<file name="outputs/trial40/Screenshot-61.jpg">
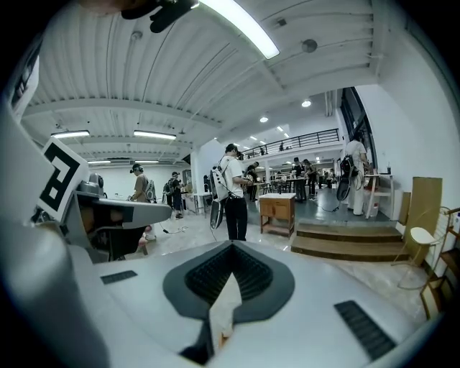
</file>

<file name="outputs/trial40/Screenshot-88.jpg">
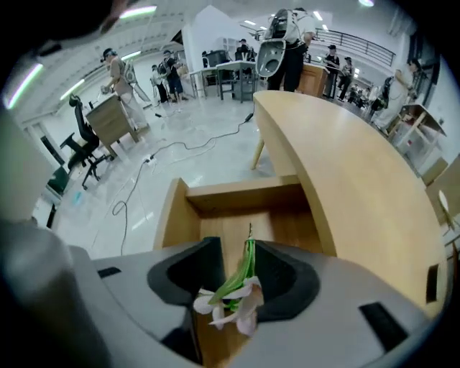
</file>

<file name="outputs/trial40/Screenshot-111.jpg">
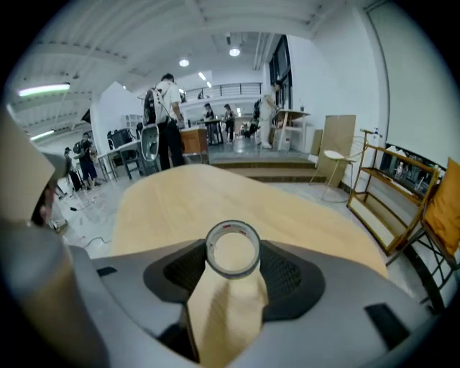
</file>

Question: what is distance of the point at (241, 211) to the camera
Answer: The camera is 0.28 metres from the point at (241, 211).

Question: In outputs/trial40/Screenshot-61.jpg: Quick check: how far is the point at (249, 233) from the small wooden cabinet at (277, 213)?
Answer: That's roughly 0.73 metres.

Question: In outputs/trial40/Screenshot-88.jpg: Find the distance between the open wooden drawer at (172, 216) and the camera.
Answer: Around 0.12 metres.

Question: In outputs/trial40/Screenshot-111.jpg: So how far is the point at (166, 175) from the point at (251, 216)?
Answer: I'd say 0.53 metres.

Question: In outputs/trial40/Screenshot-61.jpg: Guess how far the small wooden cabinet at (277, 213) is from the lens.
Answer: Roughly 1.75 metres.

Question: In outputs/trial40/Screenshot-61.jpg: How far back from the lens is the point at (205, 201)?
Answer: About 3.70 metres from the camera.

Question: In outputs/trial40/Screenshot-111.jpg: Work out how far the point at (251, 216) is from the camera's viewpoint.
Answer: It's 0.26 metres away.

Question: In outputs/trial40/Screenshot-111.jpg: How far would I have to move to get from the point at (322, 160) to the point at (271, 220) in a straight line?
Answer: Best guess: 1.93 metres.

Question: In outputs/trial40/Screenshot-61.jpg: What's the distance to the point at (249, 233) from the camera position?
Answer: Close to 2.05 metres.

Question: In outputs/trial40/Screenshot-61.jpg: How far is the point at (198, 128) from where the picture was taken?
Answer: I'd estimate 2.99 metres.

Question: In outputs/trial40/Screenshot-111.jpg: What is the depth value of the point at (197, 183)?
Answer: Maybe 0.44 metres.

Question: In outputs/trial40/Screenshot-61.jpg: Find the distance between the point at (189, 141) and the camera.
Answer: I'd say 3.88 metres.

